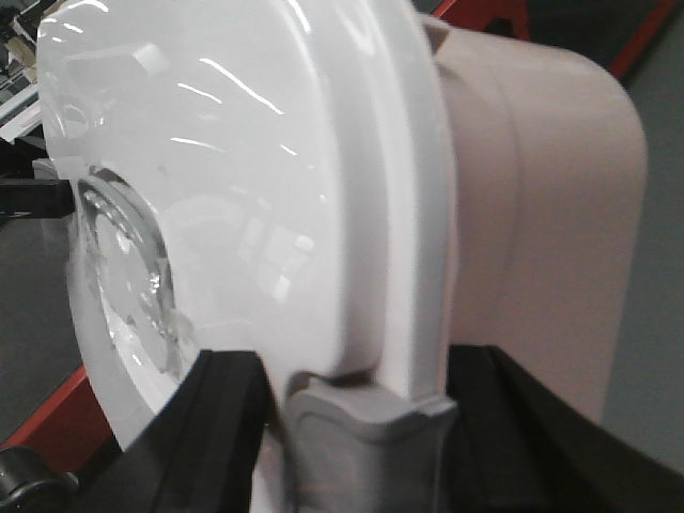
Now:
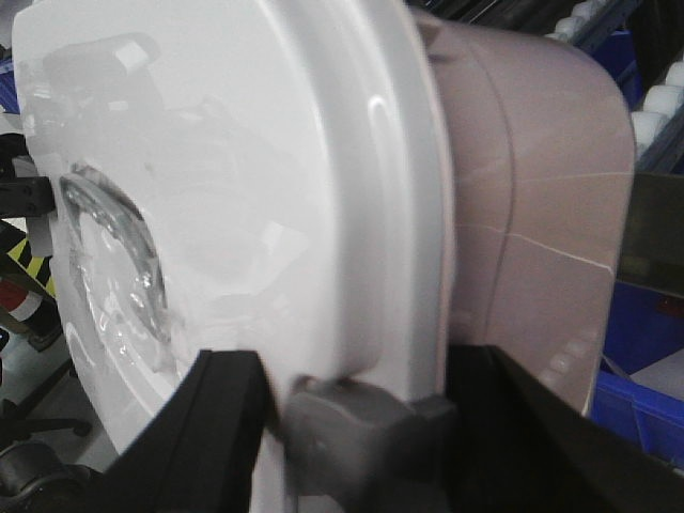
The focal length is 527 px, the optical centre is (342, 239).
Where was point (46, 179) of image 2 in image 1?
[67, 181]
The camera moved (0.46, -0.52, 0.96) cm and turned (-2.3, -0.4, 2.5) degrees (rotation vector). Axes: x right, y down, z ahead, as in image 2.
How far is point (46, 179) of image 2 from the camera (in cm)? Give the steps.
Match in image 1: (67, 181)
Lens distortion: small
Without the rotation = (67, 181) rotated by (2.3, 0.4, -2.5) degrees = (68, 172)
Disparity in x = 68 - 46 = 22 px
Pixels from centre = 68 - 342 = -274 px
Depth = (focal length × move right - pixels from centre × move ahead) / disparity = (527 × 0.46 - (-274) × 0.96) / 22 = (242.42 - (-263.04)) / 22 = 505.46 / 22 = 23.0 cm
